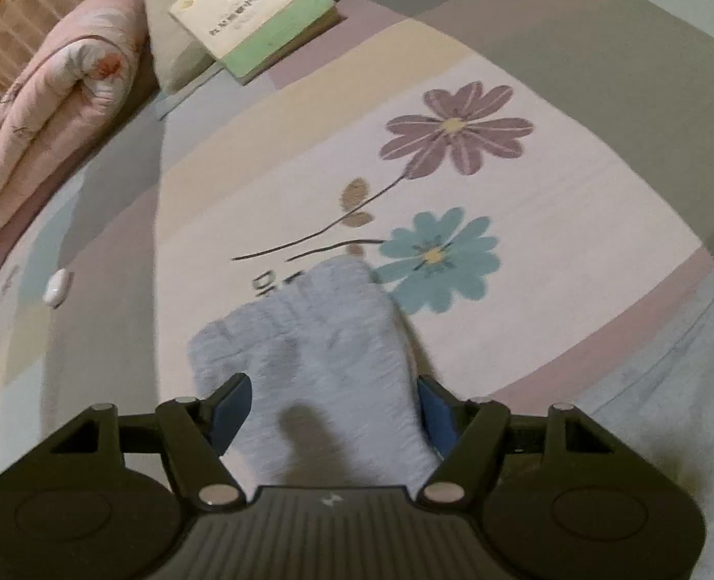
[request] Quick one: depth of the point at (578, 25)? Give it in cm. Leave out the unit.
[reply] 24.3
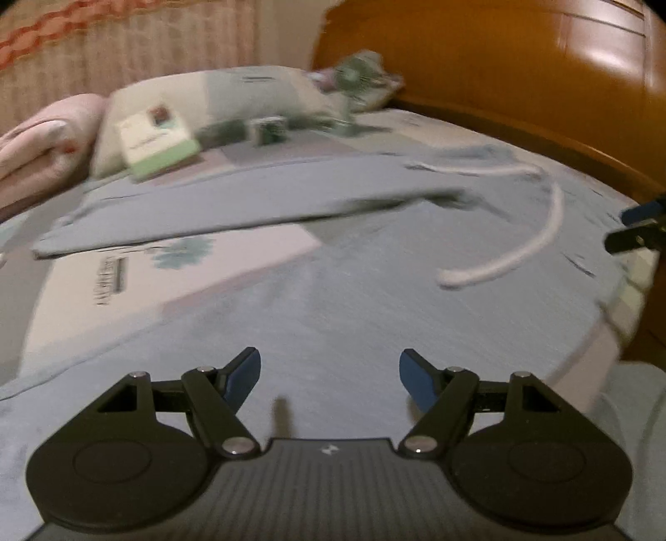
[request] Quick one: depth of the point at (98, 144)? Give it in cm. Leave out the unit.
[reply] 61.9
